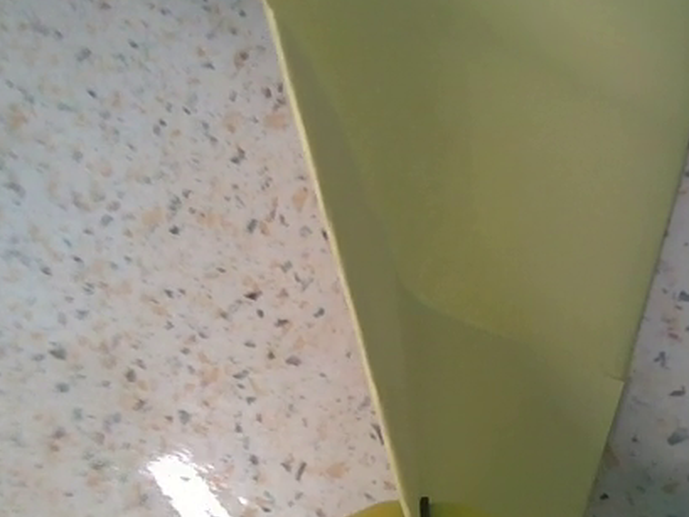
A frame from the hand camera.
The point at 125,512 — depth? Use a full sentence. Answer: The point at 125,512 appears at a camera distance of 13.4cm.
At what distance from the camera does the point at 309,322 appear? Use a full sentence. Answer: From where the picture was taken, the point at 309,322 is about 13.2cm away.
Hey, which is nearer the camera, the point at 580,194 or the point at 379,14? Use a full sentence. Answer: Of the point at 580,194 and the point at 379,14, the shallower in depth is the point at 580,194.
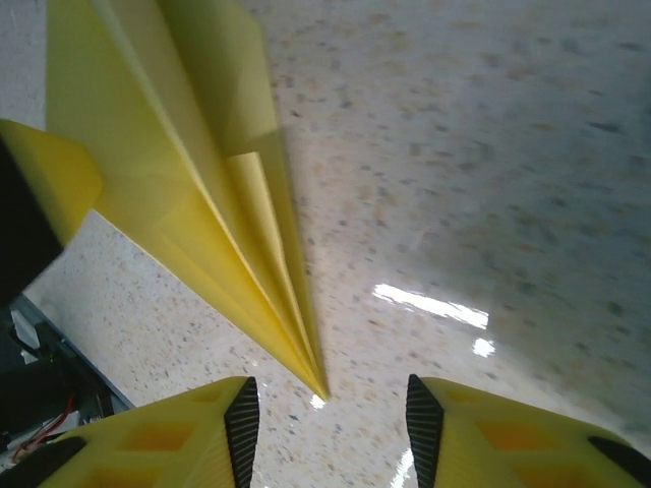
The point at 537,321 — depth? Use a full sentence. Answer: The point at 537,321 appears at a camera distance of 9.5cm.
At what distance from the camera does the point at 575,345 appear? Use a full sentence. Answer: From where the picture was taken, the point at 575,345 is about 9.1cm away.
